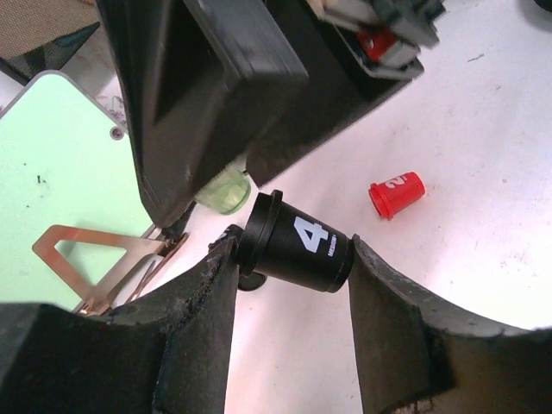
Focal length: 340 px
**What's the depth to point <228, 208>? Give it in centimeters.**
44.2 cm

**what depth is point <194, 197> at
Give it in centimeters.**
10.2 cm

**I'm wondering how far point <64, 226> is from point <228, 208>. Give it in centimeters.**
20.3 cm

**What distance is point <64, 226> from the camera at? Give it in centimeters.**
41.2 cm

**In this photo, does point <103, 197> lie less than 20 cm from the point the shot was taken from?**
nope

